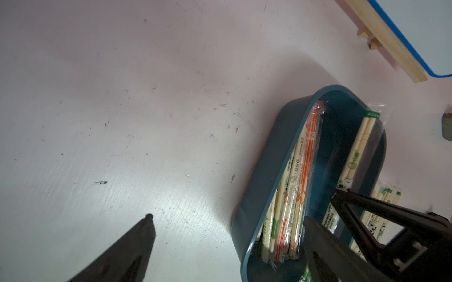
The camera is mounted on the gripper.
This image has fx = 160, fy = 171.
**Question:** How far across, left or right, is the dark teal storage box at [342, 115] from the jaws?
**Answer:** right: 6.7 in

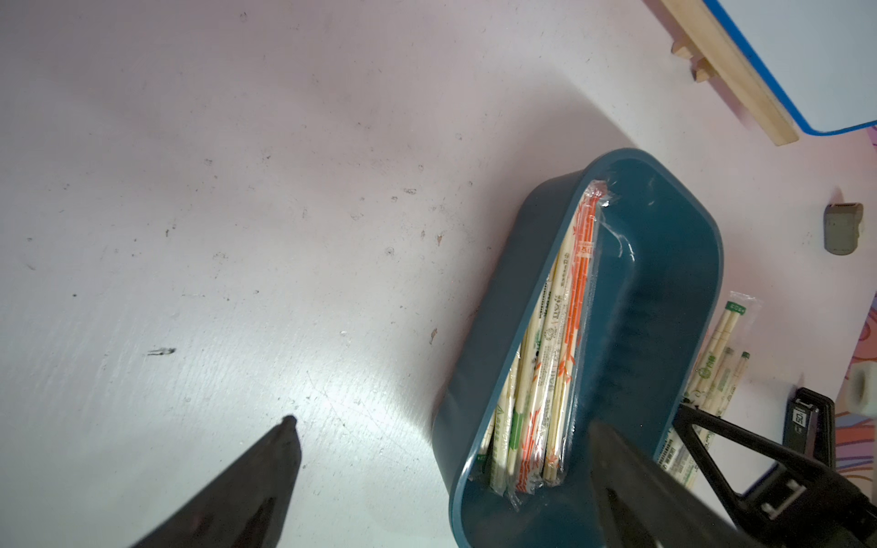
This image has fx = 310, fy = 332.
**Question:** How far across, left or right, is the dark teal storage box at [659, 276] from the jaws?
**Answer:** right: 7.5 in

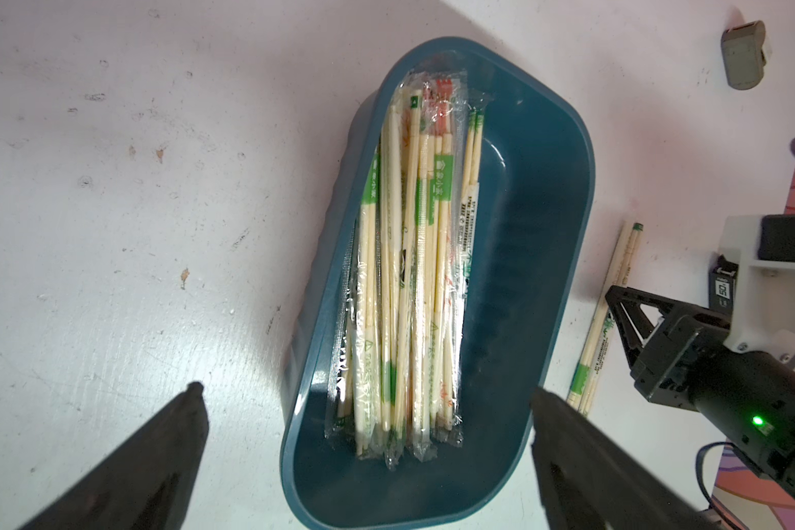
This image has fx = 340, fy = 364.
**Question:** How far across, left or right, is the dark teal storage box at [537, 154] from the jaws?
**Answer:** right: 4.9 in

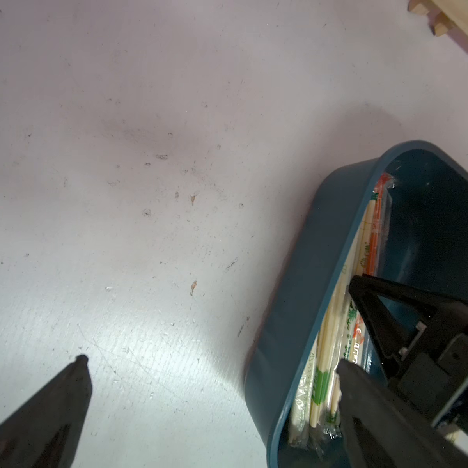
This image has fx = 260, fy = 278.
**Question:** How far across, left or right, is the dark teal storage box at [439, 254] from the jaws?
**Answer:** right: 8.8 in

